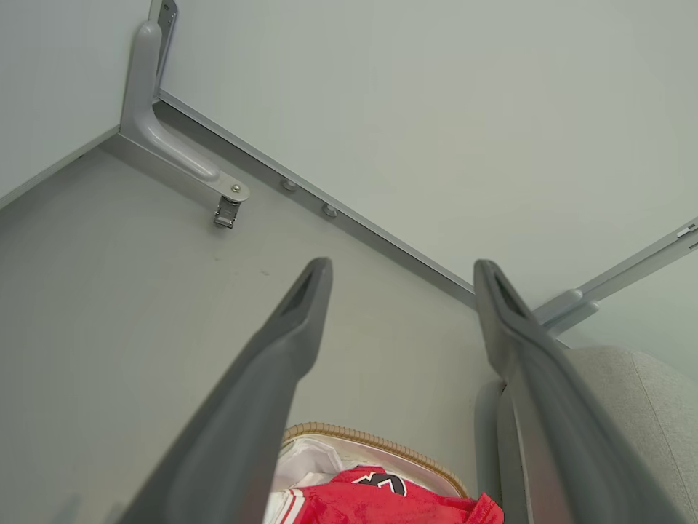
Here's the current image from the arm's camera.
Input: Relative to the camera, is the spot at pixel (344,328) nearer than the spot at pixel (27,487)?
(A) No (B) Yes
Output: A
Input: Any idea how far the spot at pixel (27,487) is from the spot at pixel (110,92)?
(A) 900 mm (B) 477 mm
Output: B
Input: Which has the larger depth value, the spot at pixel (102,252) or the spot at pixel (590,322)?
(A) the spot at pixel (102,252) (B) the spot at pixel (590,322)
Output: B
